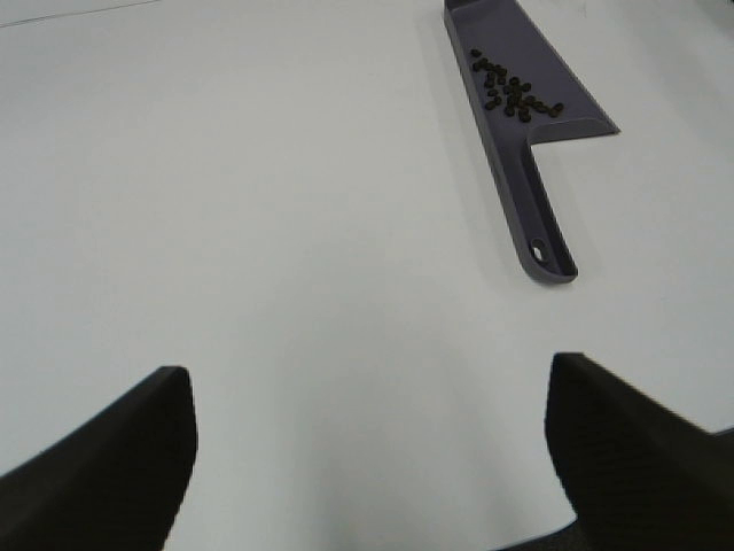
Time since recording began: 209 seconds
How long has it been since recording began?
209 seconds
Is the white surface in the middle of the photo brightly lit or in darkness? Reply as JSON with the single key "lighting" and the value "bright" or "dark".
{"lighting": "bright"}
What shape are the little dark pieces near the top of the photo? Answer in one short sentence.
They are small and roundish.
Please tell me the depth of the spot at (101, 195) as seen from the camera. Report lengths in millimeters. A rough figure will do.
445
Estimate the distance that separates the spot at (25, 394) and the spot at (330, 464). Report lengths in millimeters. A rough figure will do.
202
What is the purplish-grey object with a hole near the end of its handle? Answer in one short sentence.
It is a dustpan.
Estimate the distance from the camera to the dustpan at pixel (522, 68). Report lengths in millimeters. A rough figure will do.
492
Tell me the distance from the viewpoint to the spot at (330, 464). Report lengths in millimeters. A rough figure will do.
334
